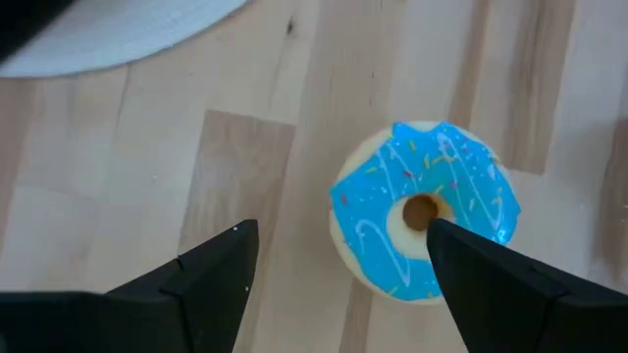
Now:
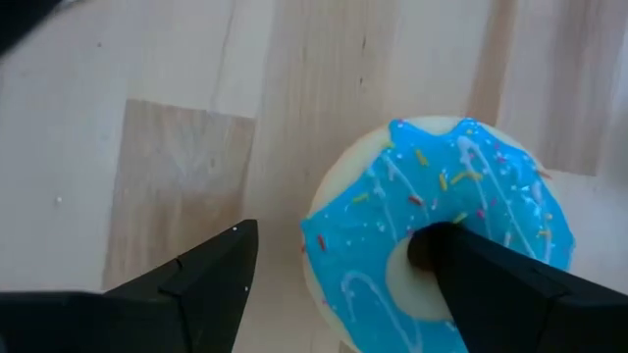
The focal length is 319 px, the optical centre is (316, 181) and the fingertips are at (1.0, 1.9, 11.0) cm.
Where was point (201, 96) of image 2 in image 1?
[257, 107]
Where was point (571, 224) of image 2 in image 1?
[520, 199]
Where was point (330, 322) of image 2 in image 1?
[344, 256]
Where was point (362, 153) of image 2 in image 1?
[373, 142]
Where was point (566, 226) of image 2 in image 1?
[514, 198]
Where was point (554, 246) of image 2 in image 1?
[504, 210]
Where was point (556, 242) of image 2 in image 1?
[506, 208]
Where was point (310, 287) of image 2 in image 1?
[333, 233]
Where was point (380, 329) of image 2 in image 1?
[381, 261]
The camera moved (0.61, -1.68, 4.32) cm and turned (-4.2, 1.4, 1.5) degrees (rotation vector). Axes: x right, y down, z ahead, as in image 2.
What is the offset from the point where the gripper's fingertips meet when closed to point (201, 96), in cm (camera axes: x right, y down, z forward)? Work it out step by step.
In image 1: (257, 107)
Lens distortion: small
Without the rotation = (257, 107) rotated by (4.2, -1.4, -1.5) degrees = (245, 83)
Parallax in x = 245 - 201 = 44 px
Pixels from centre = 245 - 316 = -71 px
Depth = (focal length * move right - pixels from centre * move ahead) / parallax = (319 * 0.61 - (-71) * 4.32) / 44 = (194.59 - (-306.72)) / 44 = 501.31 / 44 = 11.4 cm
Right of the camera = (x - centre x) * depth / focal length = (201 - 316) * 11.4 / 319 = -4.1 cm
Down from the camera = (y - centre y) * depth / focal length = (96 - 181) * 11.4 / 319 = -3.0 cm
Offset = (right, down, depth) - fingertips = (-4.1, -3.0, 11.4) - (1.0, 1.9, 11.0) = (-5.1, -4.9, 0.4) cm
Would the fingertips close on that exact spot? no
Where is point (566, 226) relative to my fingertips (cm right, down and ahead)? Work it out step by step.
In image 1: (514, 198)
Lens distortion: small
Without the rotation = (514, 198) rotated by (4.2, -1.4, -1.5) degrees = (503, 170)
Parallax in x = 503 - 566 = -63 px
Pixels from centre = 503 - 316 = 187 px
Depth = (focal length * move right - pixels from centre * move ahead) / parallax = (319 * 0.61 - 187 * 4.32) / (-63) = (194.59 - 807.84) / (-63) = -613.25 / (-63) = 9.7 cm
Right of the camera = (x - centre x) * depth / focal length = (566 - 316) * 9.7 / 319 = 7.6 cm
Down from the camera = (y - centre y) * depth / focal length = (226 - 181) * 9.7 / 319 = 1.4 cm
Offset = (right, down, depth) - fingertips = (7.6, 1.4, 9.7) - (1.0, 1.9, 11.0) = (6.6, -0.5, -1.3) cm
Would the fingertips close on that exact spot? no
